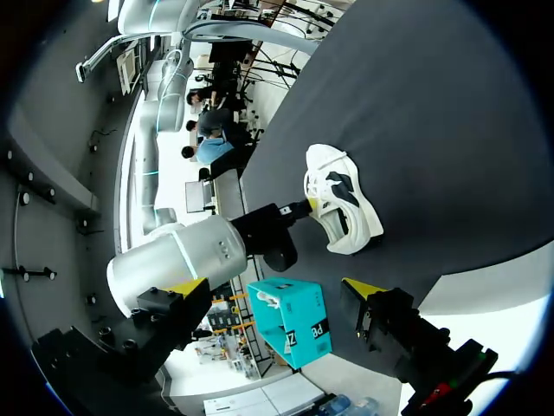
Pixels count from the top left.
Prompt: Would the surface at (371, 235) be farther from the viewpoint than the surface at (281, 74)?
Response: No.

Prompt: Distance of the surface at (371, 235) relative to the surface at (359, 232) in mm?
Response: 47 mm.

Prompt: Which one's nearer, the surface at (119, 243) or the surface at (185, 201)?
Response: The surface at (119, 243).

